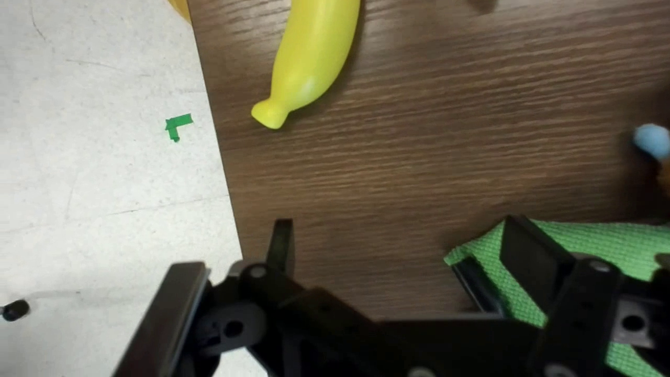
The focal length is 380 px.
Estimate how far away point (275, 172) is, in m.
0.212
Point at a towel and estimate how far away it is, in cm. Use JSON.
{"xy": [617, 243], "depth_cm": 16.6}
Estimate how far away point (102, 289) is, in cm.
111.9
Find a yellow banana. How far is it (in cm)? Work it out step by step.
Position in the image: (314, 52)
Endpoints: (277, 50), (339, 73)
Size in pixels = sqrt((339 - 277)^2 + (73 - 50)^2) = 66 px
True size: about 3.2 cm
Distance from the camera = focal length * true size / size in pixels = 380 * 3.2 / 66 = 18.4 cm
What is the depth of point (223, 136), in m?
0.213
